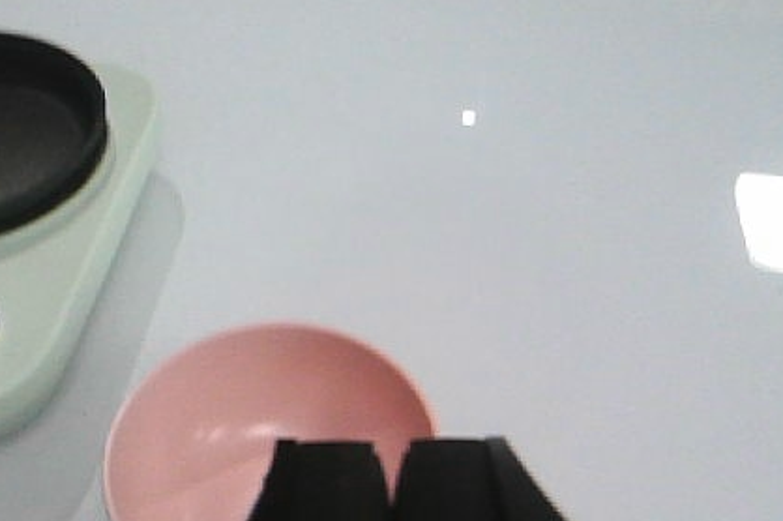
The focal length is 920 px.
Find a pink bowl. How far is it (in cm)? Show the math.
Location: (199, 426)
Edge pixels: (111, 517), (390, 362)
Size in pixels = sqrt((390 - 111)^2 + (517 - 362)^2) = 319 px
Actual size ≈ 13.2 cm
Distance from the camera = focal length * actual size / size in pixels = 920 * 13.2 / 319 = 38.1 cm
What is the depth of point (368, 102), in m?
0.632
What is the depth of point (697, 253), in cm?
54.9
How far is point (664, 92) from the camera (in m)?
0.659
